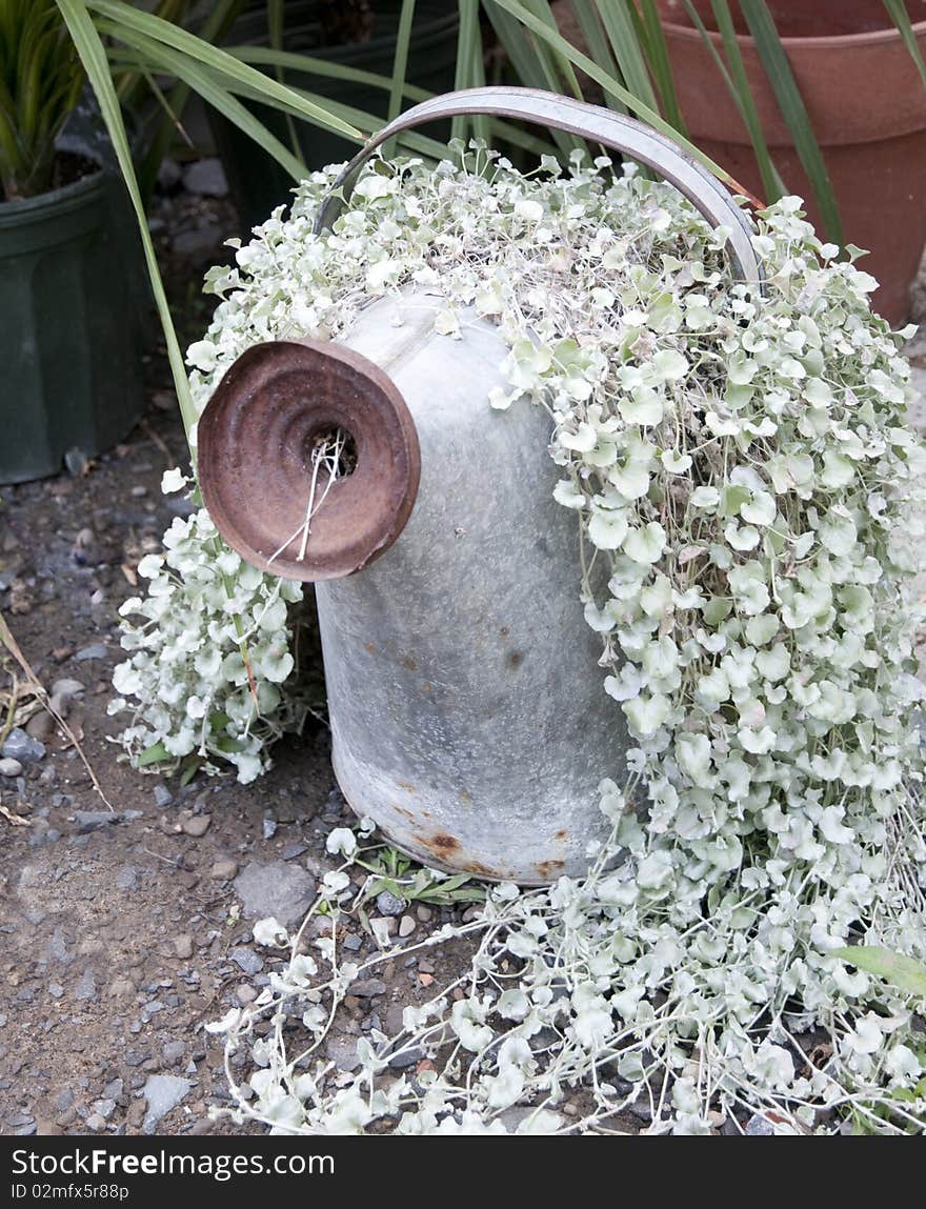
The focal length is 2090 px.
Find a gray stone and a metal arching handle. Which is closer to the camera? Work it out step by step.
Gray stone: at (275, 891), depth: about 110.7 cm
Metal arching handle: at (584, 127), depth: about 95.4 cm
Depths: 95.4 < 110.7
Closer: metal arching handle
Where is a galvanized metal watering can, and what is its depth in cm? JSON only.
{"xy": [440, 553], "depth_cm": 96.2}
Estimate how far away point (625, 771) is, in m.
1.05
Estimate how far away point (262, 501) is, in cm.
93.6
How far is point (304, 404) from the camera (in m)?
0.92
